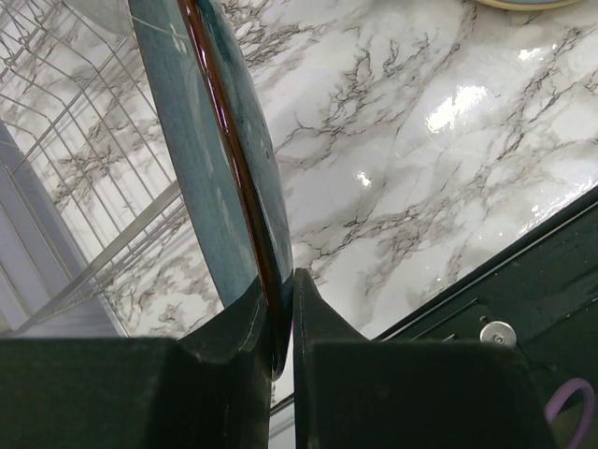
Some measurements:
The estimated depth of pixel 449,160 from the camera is 34 centimeters.
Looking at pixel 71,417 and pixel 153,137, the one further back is pixel 153,137.
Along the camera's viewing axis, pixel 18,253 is 42 centimeters out.
